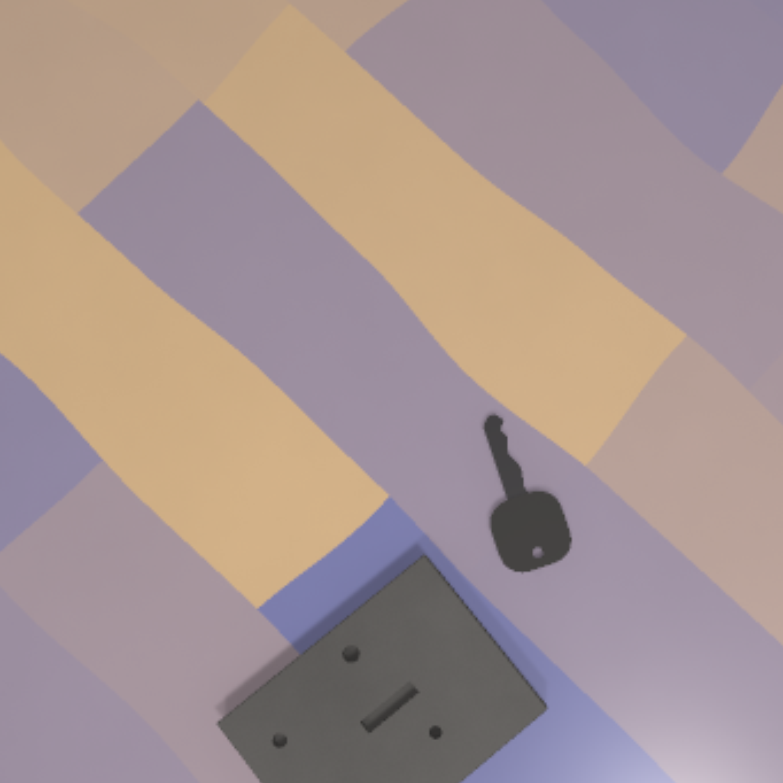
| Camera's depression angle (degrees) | 77 |
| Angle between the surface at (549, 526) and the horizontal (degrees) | 0 |
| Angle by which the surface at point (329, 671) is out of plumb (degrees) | 90 |
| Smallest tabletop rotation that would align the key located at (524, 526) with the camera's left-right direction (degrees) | 73 |
